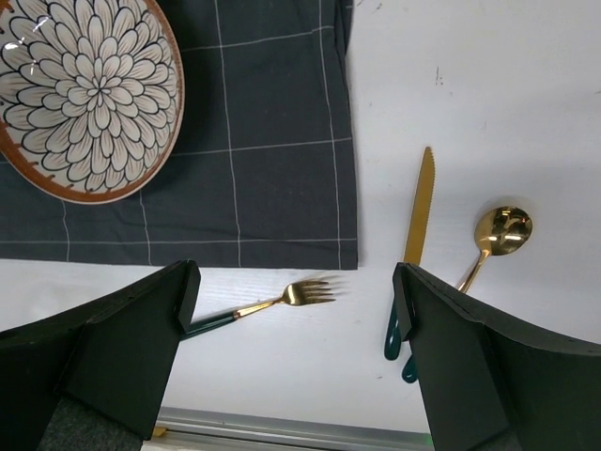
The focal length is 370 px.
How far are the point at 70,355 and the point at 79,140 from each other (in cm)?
34.5

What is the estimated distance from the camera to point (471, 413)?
0.084 metres

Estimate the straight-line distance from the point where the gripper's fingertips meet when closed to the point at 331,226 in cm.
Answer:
18.3

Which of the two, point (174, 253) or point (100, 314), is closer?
point (100, 314)

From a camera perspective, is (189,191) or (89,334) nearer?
(89,334)

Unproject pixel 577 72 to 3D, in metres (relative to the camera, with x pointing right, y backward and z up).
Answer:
(0.202, -0.273, 0.112)

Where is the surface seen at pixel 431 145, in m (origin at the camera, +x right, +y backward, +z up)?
(0.101, -0.304, 0.064)

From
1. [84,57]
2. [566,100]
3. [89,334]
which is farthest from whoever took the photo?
[84,57]

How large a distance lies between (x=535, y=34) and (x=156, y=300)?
1.037ft

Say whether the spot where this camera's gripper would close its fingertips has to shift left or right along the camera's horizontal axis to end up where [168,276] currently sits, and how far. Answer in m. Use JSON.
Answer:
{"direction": "left", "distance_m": 0.043}

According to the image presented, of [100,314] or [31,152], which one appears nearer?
[100,314]

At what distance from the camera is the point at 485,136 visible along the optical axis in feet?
0.967

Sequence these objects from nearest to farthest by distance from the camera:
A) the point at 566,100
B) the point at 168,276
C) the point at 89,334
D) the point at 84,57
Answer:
the point at 89,334, the point at 168,276, the point at 566,100, the point at 84,57

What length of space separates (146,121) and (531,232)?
35.1cm

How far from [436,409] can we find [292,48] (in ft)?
0.932

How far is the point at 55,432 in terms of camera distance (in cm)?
7.3

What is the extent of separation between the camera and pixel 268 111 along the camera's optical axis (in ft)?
1.051

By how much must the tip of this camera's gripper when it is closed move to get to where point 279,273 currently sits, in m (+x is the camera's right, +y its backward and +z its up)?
(-0.023, -0.207, -0.030)

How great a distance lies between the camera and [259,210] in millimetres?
342

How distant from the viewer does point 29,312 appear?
0.424 meters

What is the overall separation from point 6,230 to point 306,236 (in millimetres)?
338

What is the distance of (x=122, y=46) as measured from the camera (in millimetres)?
326

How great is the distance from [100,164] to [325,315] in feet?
0.855

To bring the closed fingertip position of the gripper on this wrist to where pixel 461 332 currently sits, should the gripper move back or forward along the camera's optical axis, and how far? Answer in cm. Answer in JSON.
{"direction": "back", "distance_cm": 5.9}

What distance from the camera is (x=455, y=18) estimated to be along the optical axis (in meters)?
0.281

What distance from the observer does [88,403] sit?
8.2 centimetres

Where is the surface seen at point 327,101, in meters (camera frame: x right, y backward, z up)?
(0.015, -0.308, 0.101)
